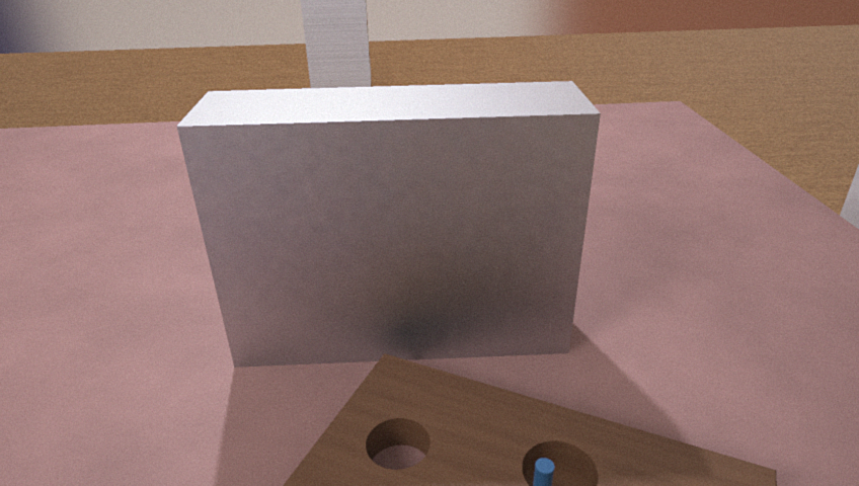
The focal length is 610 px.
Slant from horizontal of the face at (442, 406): 0°
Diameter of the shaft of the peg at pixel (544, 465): 0.5 centimetres
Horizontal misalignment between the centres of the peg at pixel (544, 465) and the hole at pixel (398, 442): 6.0 centimetres
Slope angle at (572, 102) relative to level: 0°
